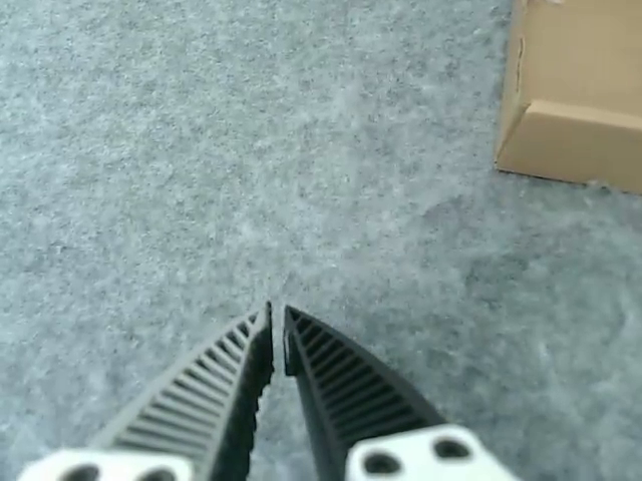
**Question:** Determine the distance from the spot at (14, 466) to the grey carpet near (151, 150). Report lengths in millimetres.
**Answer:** About 142 millimetres, straight-line.

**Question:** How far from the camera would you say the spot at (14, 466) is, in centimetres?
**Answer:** 17.1 centimetres from the camera.

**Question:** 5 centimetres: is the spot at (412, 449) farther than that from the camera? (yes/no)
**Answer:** yes

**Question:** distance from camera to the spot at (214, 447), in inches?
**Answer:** Its depth is about 3.2 inches.

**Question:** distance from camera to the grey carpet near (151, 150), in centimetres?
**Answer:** The camera is 21.9 centimetres from the grey carpet near (151, 150).

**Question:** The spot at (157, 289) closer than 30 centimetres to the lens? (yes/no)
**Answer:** yes

